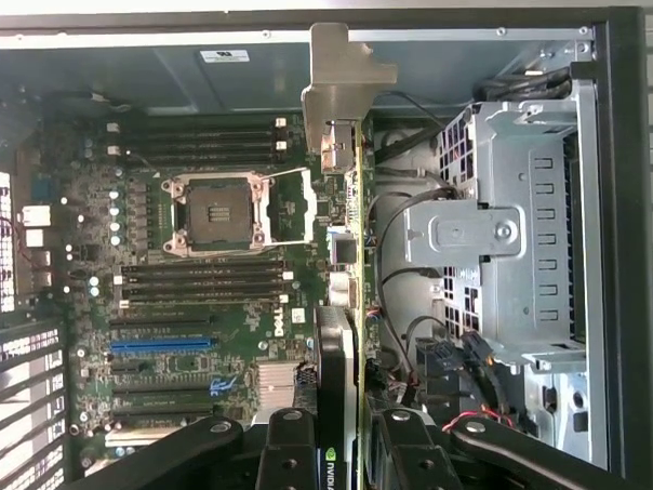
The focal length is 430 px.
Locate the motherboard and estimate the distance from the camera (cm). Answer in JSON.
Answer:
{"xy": [137, 262], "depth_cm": 38.3}

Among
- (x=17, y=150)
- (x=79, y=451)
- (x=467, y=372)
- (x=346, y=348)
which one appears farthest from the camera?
(x=79, y=451)

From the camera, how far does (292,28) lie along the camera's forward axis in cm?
24.6

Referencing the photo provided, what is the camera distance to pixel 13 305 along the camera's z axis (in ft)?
1.118

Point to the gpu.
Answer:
[347,262]

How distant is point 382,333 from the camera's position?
397 mm

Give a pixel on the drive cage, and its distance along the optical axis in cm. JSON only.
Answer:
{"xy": [506, 229], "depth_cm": 31.9}

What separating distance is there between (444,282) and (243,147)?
22.5 centimetres

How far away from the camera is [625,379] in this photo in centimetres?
24.9

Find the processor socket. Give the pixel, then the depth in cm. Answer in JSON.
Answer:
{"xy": [218, 213], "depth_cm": 38.6}

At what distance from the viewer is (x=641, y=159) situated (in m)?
0.253

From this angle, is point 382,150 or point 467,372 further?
point 382,150

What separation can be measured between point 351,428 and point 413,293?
28.6 cm

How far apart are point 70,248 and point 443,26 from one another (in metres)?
0.344

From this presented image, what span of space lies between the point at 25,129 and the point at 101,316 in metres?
0.167

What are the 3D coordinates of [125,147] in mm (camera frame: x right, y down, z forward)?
(-180, -87, 380)

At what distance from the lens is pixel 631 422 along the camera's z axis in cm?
24.8

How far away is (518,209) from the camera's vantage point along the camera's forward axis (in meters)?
0.320

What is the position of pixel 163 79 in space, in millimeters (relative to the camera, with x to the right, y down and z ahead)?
(-121, -123, 316)

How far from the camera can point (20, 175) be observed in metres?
0.355

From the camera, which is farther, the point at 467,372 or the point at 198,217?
the point at 198,217
